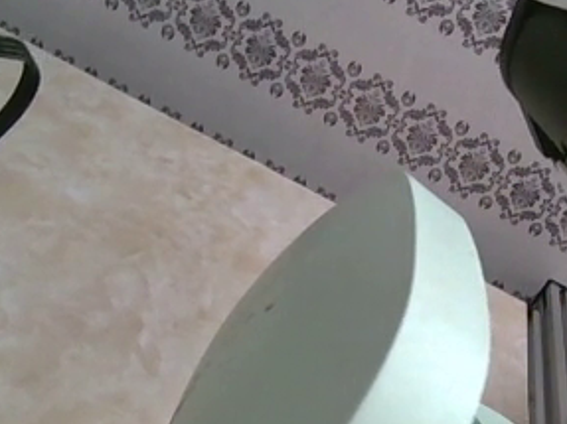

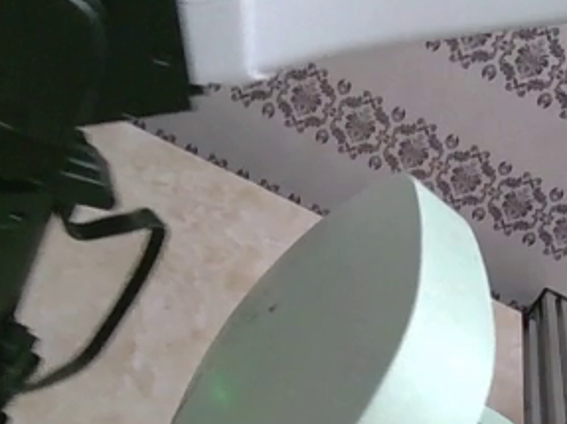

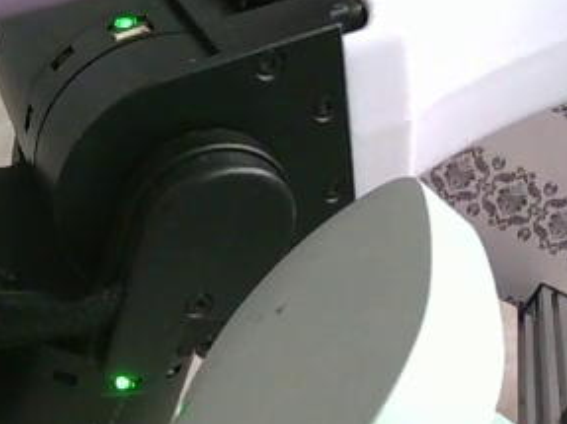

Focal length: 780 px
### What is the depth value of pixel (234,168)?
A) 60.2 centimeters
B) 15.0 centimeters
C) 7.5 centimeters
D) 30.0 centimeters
B)

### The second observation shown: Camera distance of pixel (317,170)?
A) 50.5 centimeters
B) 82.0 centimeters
B)

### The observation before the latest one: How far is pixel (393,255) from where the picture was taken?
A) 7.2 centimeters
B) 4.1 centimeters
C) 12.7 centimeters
A)

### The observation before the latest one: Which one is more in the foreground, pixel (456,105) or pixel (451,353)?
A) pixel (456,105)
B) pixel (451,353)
B)

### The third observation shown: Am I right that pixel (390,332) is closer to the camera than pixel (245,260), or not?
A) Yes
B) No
A)

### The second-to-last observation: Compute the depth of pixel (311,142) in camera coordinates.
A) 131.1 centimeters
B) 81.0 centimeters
B)

